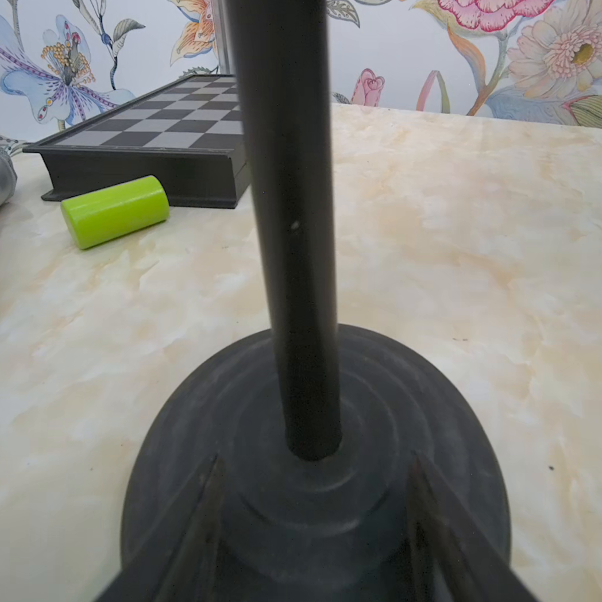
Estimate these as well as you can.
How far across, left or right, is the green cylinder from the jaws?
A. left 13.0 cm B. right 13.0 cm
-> A.
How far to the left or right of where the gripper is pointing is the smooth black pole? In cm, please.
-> left 0.6 cm
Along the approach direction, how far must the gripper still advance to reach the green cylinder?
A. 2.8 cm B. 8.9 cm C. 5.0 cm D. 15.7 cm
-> D.
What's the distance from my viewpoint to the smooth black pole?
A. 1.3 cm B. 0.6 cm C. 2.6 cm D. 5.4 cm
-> D.
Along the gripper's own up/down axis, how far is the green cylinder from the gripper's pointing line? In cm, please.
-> up 0.4 cm
